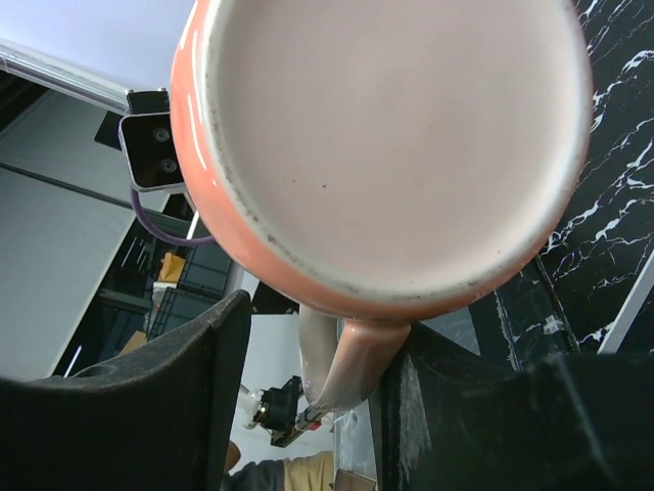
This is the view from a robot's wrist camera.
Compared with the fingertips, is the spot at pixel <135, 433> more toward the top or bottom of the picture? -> bottom
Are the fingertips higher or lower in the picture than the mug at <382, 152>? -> lower
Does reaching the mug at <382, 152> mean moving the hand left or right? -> right
